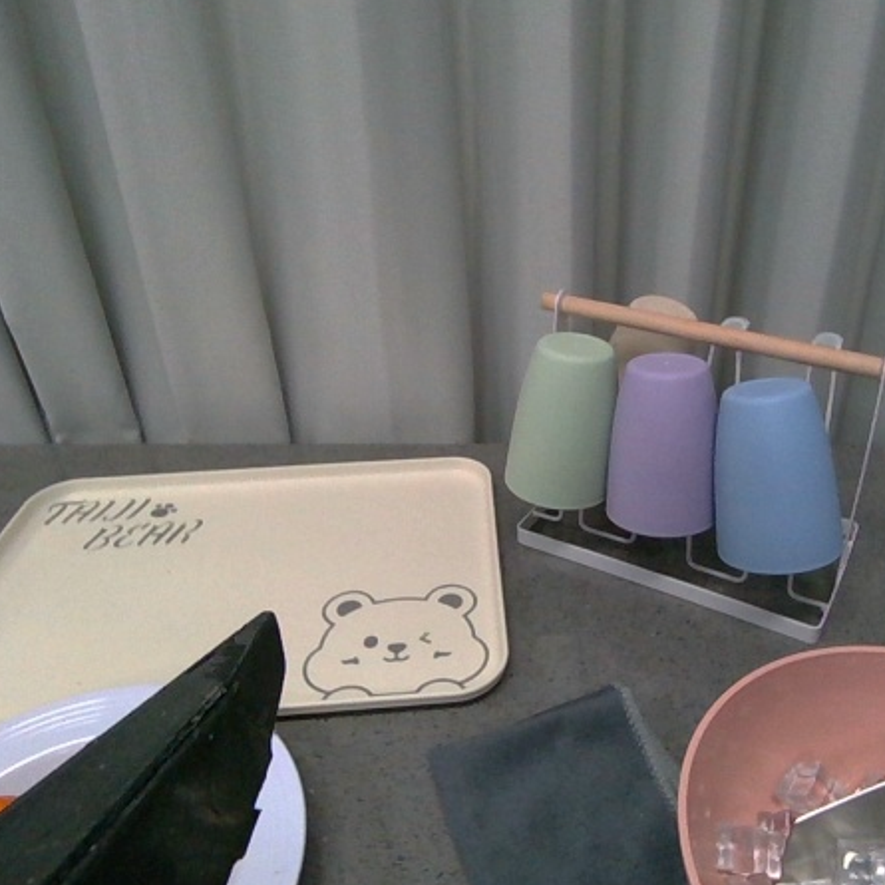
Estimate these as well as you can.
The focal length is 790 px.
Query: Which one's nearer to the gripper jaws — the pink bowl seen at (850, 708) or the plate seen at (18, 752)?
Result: The pink bowl
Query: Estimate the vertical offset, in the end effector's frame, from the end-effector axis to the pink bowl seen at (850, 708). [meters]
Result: 0.225 m down
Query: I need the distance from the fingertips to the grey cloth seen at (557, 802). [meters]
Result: 0.340 m
